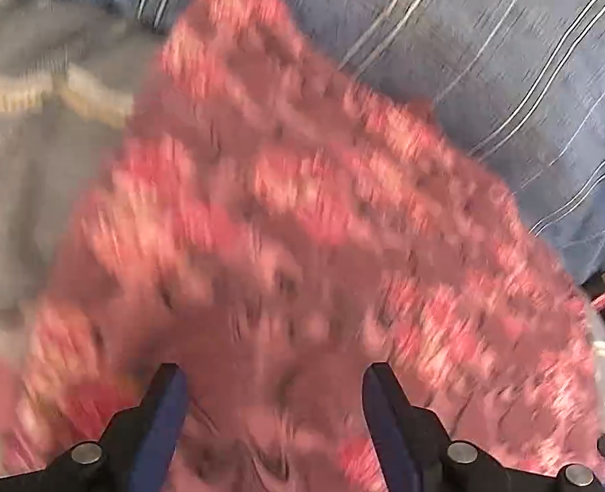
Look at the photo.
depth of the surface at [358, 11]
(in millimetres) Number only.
261
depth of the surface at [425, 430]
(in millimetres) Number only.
81
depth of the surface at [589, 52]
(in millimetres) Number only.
294
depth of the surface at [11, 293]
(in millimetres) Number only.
119
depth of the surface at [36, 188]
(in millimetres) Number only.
142
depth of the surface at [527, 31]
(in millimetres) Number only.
280
